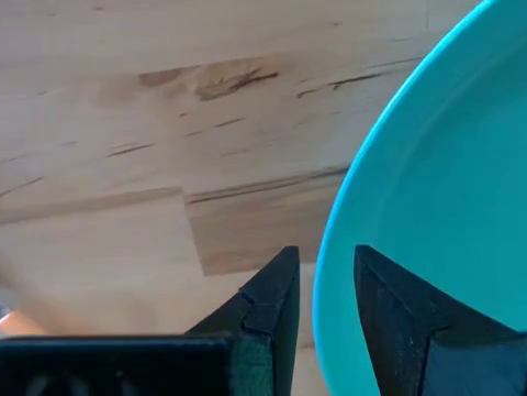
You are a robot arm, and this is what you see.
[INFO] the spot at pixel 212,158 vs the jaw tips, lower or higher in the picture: higher
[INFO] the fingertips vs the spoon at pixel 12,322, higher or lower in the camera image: higher
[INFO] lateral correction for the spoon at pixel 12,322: left
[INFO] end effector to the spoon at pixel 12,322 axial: 36 millimetres
